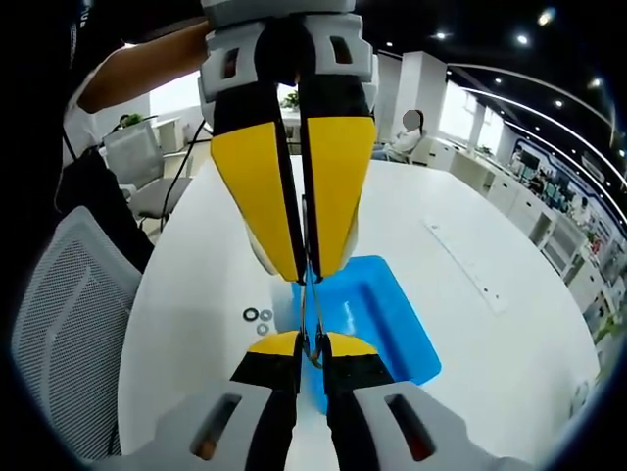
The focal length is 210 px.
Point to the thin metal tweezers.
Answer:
[311,294]

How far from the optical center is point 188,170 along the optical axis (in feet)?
3.99

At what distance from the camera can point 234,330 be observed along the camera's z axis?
213 millimetres

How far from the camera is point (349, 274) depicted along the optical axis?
0.876 feet

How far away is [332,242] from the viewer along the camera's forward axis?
55 millimetres

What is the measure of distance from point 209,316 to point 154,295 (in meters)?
0.10

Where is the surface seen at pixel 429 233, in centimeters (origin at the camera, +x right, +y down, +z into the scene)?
(25.8, -1.4, 42.2)

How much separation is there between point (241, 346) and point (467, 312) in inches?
13.12

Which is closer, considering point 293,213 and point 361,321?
point 293,213

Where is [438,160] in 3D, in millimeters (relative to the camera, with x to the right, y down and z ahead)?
(1973, -1272, 2752)

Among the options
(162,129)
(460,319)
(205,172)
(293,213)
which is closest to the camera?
(293,213)

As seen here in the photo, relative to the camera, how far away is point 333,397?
57 millimetres

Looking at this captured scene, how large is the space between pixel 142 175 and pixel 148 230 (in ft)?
1.55

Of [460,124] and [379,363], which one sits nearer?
[379,363]

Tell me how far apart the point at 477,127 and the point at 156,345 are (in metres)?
6.16

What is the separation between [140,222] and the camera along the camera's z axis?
3.192ft

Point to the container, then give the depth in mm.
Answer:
[387, 319], 232 mm

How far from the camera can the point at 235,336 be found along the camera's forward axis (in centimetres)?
20.7

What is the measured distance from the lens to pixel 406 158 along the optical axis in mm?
1970
